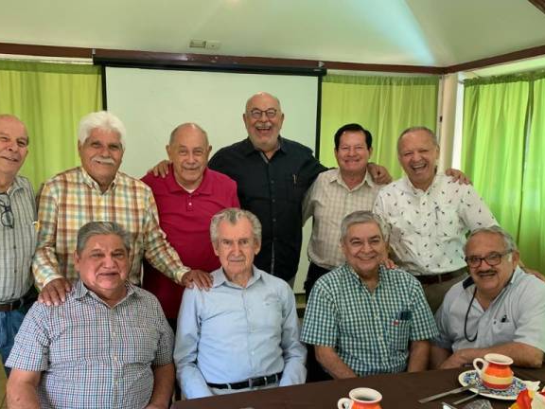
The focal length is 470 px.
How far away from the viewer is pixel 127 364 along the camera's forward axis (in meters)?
1.82

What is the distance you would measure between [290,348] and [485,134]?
11.4 ft

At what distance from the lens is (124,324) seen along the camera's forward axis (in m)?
1.85

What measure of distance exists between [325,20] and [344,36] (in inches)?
11.3

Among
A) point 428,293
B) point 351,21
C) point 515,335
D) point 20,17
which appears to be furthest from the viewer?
point 351,21

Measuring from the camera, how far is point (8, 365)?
1.70m

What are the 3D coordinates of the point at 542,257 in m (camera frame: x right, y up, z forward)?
(2.24, -0.44, 4.07)

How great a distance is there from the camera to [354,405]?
1.34 m

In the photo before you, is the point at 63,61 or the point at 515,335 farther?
the point at 63,61

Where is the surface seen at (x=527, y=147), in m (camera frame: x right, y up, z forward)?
(2.21, 0.50, 4.25)

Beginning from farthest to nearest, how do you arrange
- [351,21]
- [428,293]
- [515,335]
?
[351,21] → [428,293] → [515,335]

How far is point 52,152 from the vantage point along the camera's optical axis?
4.18 m

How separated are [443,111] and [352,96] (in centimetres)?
103

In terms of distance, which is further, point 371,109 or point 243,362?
point 371,109

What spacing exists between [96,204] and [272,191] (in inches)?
43.5

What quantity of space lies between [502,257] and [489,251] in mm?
62

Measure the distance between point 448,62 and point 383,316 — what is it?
3790 mm

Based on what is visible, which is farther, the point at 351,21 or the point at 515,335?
the point at 351,21

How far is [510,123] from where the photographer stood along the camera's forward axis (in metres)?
4.37

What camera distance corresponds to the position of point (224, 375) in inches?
76.7

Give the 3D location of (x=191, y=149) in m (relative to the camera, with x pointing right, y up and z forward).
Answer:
(-0.40, 0.27, 2.33)

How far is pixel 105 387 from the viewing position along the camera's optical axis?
1.77 meters

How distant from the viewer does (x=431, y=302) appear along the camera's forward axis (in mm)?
2633
